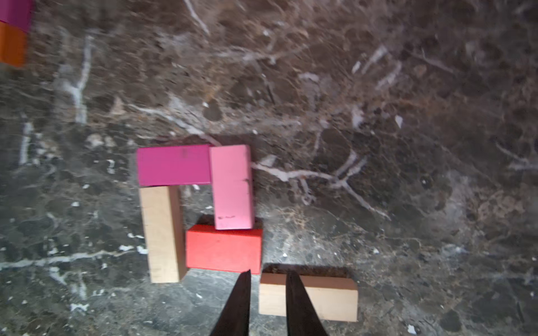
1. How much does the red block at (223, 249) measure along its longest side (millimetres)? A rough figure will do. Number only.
61
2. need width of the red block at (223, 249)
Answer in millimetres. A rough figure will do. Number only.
31
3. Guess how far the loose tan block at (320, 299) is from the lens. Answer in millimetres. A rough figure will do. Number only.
145
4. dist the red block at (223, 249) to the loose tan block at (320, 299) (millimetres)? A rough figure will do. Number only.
83
